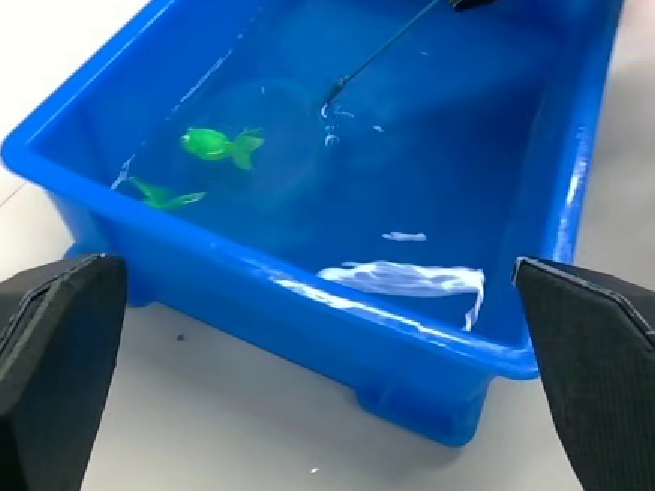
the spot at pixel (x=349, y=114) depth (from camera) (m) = 0.302
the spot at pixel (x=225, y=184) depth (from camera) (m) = 0.270
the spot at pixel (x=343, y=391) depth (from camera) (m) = 0.235
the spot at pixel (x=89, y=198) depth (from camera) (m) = 0.191
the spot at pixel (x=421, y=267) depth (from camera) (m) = 0.255
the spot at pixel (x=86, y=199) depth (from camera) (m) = 0.191
